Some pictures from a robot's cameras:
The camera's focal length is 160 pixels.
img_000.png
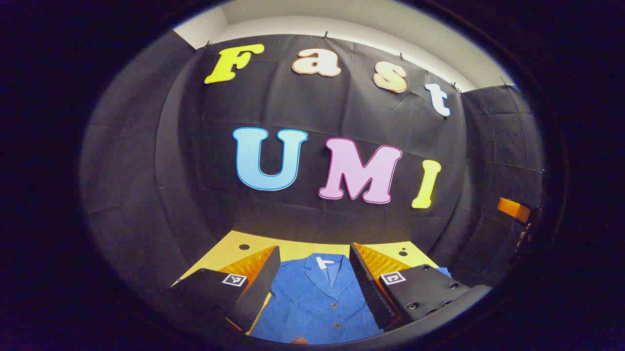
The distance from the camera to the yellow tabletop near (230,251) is 23.0 inches.
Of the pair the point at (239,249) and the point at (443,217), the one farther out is the point at (443,217).
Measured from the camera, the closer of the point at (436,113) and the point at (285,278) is the point at (285,278).
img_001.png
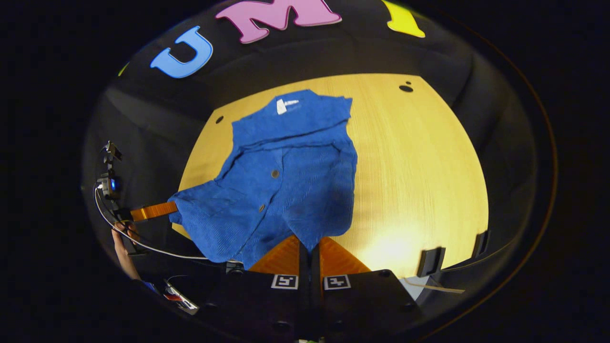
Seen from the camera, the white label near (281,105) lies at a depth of 20.1 inches.
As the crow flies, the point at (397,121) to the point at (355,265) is 16.8 inches.
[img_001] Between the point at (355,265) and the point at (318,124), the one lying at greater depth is the point at (318,124).
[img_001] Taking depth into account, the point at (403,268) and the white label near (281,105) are 26.2 inches apart.
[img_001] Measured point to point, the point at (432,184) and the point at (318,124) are 13.5 inches apart.
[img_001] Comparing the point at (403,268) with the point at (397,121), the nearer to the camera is the point at (403,268).
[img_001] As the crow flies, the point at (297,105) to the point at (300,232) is 19.3 inches.
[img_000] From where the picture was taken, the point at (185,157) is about 24.4 inches away.
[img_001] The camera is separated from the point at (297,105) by 19.0 inches.
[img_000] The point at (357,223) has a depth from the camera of 29.8 inches.
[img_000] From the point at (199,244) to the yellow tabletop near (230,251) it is 13.6 inches.
